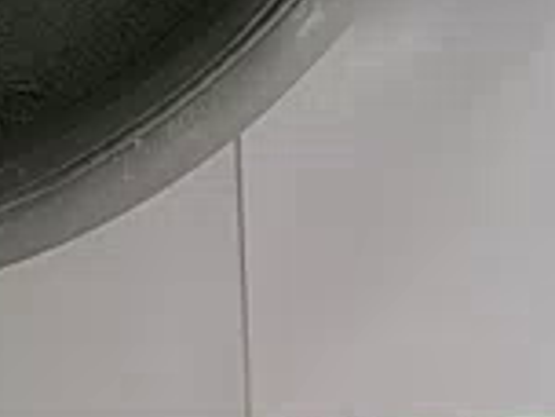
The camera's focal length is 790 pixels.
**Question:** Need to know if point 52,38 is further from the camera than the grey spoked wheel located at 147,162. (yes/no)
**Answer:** Yes

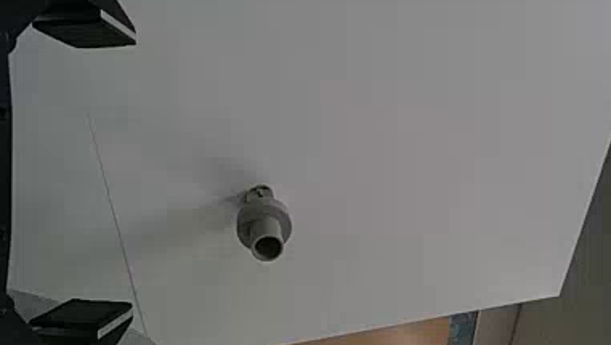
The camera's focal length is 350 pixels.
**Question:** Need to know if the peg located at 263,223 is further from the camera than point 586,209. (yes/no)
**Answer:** No

